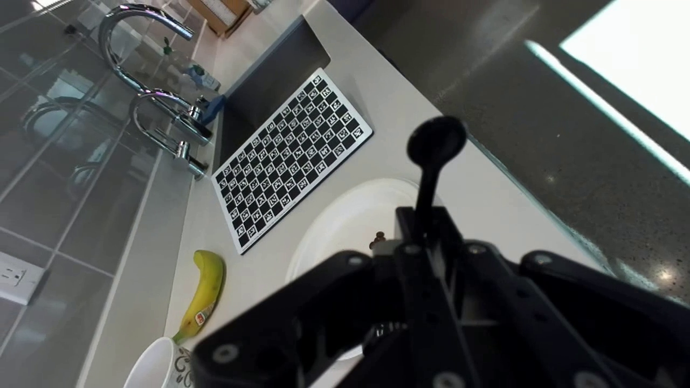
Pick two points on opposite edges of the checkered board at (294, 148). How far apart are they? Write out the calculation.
Physical size ≈ 29.6 cm
Opposite edges: (224, 213), (347, 100)
Apparent size = √((347 − 224)² + (213 − 100)²) = 167 px
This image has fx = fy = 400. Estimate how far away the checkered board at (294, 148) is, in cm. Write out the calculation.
Depth = focal length × physical size / apparent size = 400 × 29.6 / 167 = 70.9 cm
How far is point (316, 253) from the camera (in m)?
0.513
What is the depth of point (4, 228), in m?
0.576
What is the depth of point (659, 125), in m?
1.309
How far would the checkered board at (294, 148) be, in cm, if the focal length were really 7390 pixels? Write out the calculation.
Depth = focal length × physical size / apparent size = 7390 × 29.6 / 167 = 1309.8 cm
